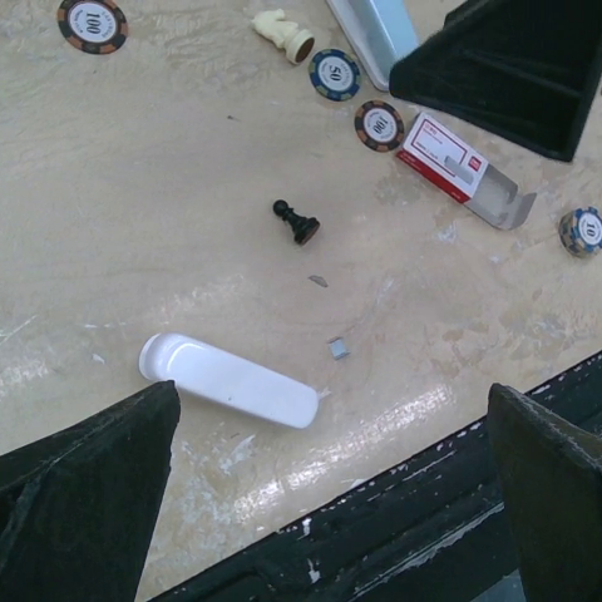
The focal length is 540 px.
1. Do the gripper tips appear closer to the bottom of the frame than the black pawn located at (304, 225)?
yes
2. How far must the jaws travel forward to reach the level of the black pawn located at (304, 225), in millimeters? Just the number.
198
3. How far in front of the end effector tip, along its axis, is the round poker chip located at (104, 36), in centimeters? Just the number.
27.2
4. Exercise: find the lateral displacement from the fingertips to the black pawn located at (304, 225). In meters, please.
0.030 left
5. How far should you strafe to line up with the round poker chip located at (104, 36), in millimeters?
154 left
